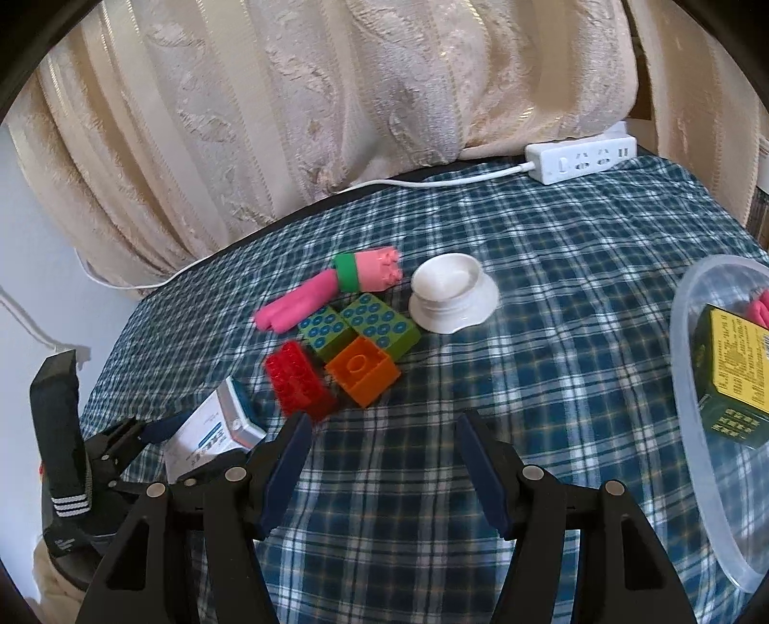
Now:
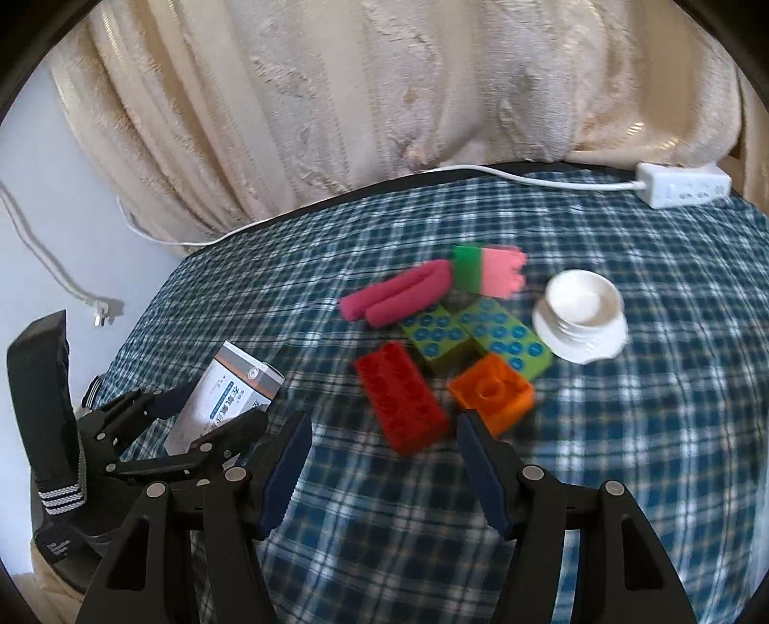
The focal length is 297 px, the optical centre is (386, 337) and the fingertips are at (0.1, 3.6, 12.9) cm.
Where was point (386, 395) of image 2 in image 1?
[284, 384]
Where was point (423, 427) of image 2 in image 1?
[308, 403]
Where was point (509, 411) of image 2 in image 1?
[368, 377]
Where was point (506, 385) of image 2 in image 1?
[369, 358]
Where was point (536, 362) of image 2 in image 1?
[401, 337]
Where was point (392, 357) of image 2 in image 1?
[289, 353]
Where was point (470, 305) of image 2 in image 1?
[353, 301]
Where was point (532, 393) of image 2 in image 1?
[391, 362]
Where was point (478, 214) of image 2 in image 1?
[375, 224]
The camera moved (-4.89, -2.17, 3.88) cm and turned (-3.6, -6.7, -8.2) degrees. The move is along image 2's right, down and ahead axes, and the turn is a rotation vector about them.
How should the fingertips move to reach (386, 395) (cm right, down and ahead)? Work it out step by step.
In image 1: (284, 384)
Lens distortion: too large to triangulate
Estimated depth: about 15.9 cm
Right of the camera = (x - centre x) * depth / focal length = (386 - 386) * 15.9 / 297 = 0.0 cm
Down from the camera = (y - centre y) * depth / focal length = (395 - 337) * 15.9 / 297 = 3.1 cm
Offset = (right, down, depth) - fingertips = (0.0, 3.1, 15.9) - (0.1, 3.6, 12.9) = (-0.1, -0.5, 3.0) cm
If I closed now, would that point be between the fingertips? no
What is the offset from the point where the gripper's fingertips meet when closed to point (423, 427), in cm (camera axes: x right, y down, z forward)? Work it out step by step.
In image 1: (308, 403)
Lens distortion: small
Corrected for the turn = (308, 403) rotated by (3.6, 6.7, 8.2) degrees = (338, 373)
Shift in x = 338 - 423 = -85 px
Pixels from centre = 338 - 386 = -48 px
Depth = (focal length * move right - pixels from centre * move ahead) / shift = (297 * (-4.89) - (-48) * 3.88) / (-85) = (-1452.33 - (-186.24)) / (-85) = -1266.09 / (-85) = 14.9 cm
Right of the camera: about 1.9 cm
Down from the camera: about 4.7 cm
Offset = (right, down, depth) - fingertips = (1.9, 4.7, 14.9) - (0.1, 3.6, 12.9) = (1.8, 1.1, 2.0) cm
If I closed now, would that point be between the fingertips? no
